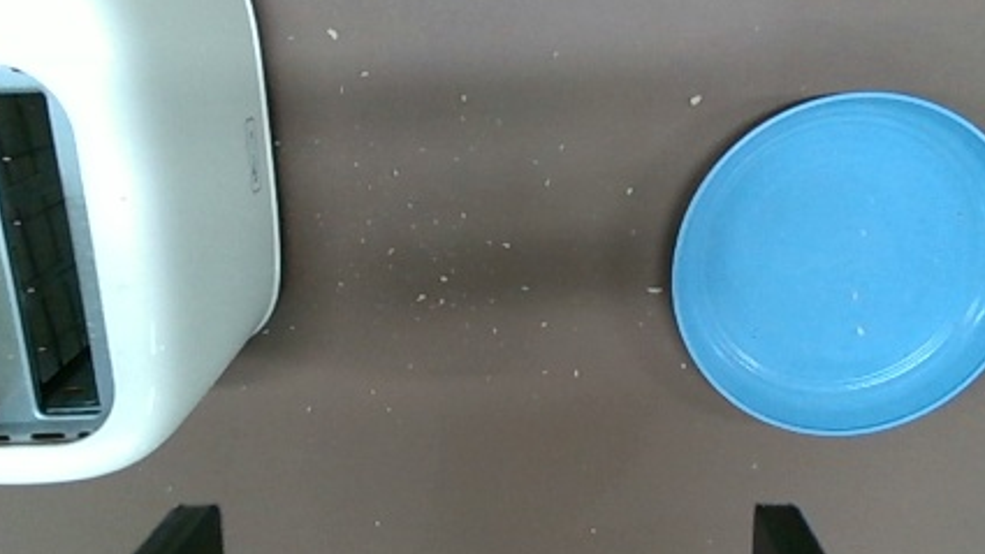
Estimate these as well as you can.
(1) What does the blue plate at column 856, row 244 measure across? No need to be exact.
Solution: 20cm
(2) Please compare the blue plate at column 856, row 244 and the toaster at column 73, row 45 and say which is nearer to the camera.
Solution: That's the toaster.
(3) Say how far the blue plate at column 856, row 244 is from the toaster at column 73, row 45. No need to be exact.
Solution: About 40cm apart.
